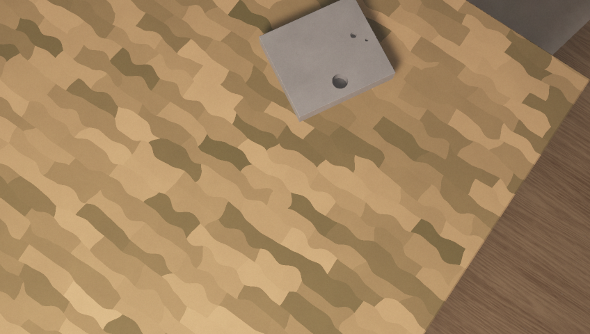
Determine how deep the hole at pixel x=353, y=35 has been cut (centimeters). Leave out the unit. 0.6
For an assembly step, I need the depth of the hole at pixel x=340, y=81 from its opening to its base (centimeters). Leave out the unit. 1.6
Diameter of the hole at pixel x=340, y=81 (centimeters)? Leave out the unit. 2.0
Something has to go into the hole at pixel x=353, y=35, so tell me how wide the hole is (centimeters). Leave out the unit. 0.8
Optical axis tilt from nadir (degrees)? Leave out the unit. 12
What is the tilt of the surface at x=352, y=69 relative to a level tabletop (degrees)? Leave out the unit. 0
